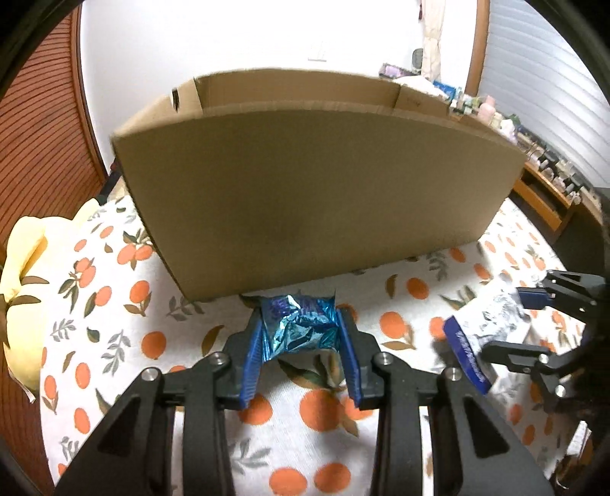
Operator: Need depth of point (289, 394) from the camera. Give it in centimeters. Round it.
Robot: 11
Operator: Give me the range from the camera to the large brown cardboard box at (317, 198). Give it in centimeters. Round it. Don't guess: give 'null' if it isn't shown.
Robot: 12
Operator: For this image, determine the depth of the crinkled blue foil snack packet. Give it in centimeters. Round it. Don't guess: give 'null' if it isn't shown.
Robot: 10
Operator: For this image, determine the depth of point (499, 318). Give it in centimeters. Round it.
Robot: 12
